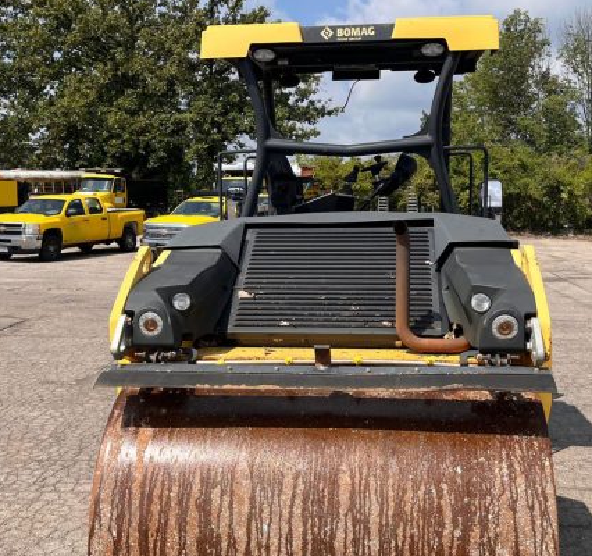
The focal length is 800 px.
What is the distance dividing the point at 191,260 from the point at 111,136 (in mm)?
32258

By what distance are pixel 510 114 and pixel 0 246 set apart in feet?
126

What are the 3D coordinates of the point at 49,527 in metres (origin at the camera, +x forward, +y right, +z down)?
(4.11, -1.26, 1.28)

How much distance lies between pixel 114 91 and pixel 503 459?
1351 inches

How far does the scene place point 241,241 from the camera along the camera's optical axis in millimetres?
3605

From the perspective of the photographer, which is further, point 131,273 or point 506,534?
point 131,273

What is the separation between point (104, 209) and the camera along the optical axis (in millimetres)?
23088

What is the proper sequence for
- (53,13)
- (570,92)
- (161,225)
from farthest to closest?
(570,92) → (53,13) → (161,225)

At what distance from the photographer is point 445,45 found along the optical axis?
4308 millimetres

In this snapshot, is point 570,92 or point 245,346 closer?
point 245,346

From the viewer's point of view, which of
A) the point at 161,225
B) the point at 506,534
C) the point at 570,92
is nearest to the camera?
the point at 506,534

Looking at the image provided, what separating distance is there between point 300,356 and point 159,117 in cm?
3193

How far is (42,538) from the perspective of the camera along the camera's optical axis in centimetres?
398

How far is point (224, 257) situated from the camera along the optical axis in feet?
11.2

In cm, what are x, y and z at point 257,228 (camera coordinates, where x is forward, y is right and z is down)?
(368, -18, -23)

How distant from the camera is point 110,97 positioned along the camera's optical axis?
3441 cm

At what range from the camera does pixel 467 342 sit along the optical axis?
2.74 meters

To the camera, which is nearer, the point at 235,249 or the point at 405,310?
the point at 405,310

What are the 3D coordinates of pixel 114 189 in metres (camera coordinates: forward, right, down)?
(29.16, -6.57, -3.20)

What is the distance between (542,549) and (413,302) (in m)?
1.25

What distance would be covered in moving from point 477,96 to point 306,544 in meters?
49.8

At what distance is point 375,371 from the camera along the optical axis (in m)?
2.42

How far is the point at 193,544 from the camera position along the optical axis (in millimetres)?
2436
